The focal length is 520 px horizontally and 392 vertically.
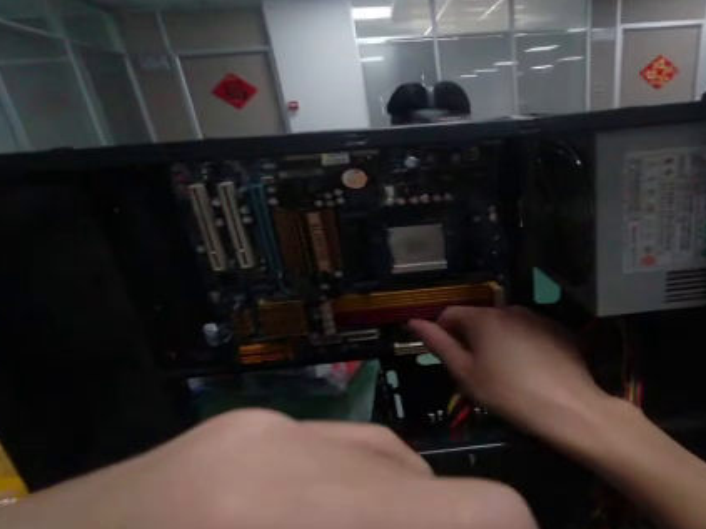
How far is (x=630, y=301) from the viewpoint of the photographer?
27.4 cm

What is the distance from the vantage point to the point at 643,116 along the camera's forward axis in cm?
22.5

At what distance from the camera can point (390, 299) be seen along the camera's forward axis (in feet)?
1.386

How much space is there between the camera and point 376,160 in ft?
1.286

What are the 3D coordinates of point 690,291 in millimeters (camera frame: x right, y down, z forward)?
(194, 21, 272)

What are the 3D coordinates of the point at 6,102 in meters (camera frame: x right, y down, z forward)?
(-2.282, -1.469, 3.906)

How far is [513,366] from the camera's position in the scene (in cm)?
28.9

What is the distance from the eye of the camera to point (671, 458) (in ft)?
0.786

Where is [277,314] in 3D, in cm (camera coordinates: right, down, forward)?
(-5.6, 5.2, 43.7)

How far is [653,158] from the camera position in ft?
0.783

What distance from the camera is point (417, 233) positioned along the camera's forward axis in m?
0.408

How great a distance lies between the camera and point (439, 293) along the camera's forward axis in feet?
1.388
